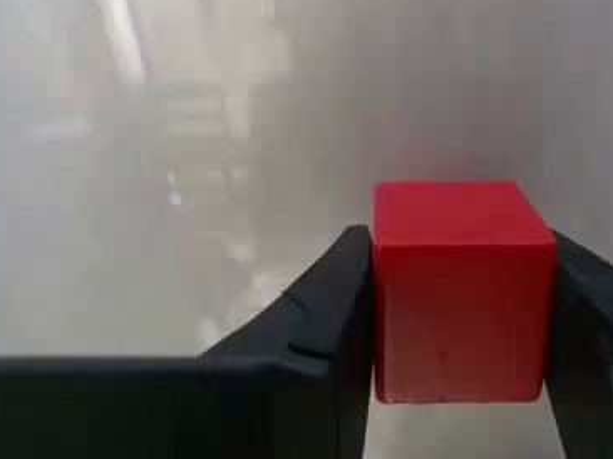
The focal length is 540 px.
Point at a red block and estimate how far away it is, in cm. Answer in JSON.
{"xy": [458, 287], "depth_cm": 8.4}
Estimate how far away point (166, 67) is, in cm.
11.4
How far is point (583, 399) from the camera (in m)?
0.08
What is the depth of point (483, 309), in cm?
8.5
